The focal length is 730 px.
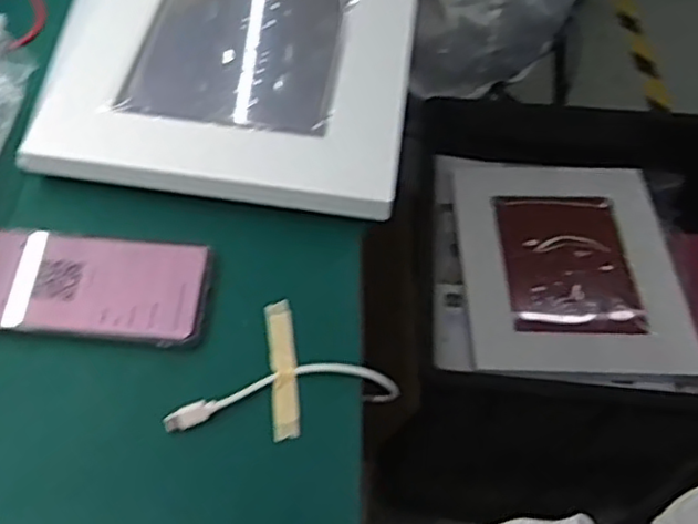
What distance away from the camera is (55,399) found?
15.84 inches

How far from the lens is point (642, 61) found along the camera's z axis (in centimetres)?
184.3

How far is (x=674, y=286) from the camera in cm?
92.7

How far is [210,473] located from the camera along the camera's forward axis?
15.33 inches

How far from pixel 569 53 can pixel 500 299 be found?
0.558 metres

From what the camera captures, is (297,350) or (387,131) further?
(387,131)

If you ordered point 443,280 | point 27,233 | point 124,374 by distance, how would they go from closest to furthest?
point 124,374 → point 27,233 → point 443,280

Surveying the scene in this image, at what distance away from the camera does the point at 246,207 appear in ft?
1.567

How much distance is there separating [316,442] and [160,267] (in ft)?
0.467

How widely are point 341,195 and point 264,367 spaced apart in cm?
12.1

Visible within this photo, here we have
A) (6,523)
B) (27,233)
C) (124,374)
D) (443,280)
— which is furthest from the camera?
(443,280)

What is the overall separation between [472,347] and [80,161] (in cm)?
54.2

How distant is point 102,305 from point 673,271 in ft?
2.461

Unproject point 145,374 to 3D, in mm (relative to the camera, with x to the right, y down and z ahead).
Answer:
(-118, 64, 414)

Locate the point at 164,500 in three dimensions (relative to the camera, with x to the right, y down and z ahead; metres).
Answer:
(-0.097, 0.122, 0.379)

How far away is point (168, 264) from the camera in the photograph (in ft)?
1.466

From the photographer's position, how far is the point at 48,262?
0.446m

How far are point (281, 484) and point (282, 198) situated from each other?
18.0 cm

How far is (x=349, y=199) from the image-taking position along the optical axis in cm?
46.9

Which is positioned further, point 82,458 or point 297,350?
point 297,350

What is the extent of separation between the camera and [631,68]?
1.846m

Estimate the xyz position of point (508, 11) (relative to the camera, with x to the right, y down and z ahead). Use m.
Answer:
(0.201, -0.322, 0.936)

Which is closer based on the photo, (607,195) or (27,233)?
(27,233)
